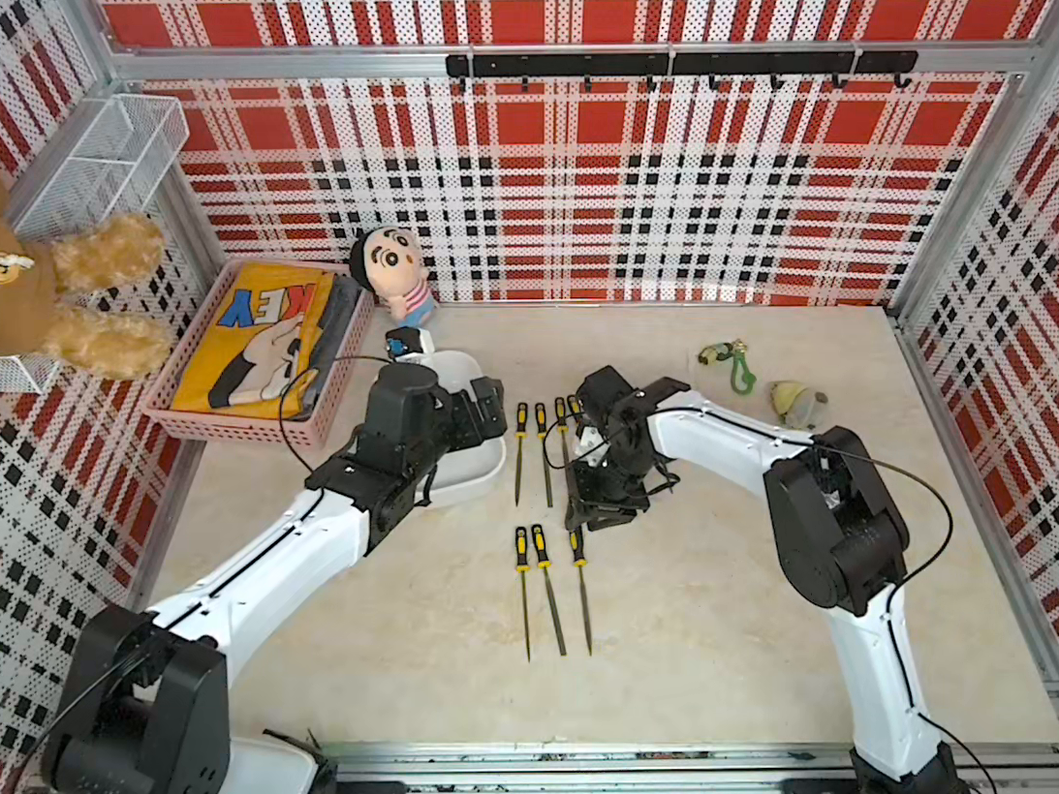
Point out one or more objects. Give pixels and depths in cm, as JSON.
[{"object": "cartoon boy doll", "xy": [385, 260], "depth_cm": 110.4}, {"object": "yellow printed cloth bag", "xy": [261, 344], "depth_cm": 109.1}, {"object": "pink perforated basket", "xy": [250, 351], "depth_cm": 108.6}]
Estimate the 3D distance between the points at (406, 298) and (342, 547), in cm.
64.4
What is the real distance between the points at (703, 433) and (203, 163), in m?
0.845
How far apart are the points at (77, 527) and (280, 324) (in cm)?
38.9
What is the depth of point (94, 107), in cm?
88.1
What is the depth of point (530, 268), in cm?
125.2
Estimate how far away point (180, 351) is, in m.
1.088
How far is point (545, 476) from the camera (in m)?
1.026
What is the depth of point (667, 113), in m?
1.010
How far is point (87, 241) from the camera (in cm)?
66.3
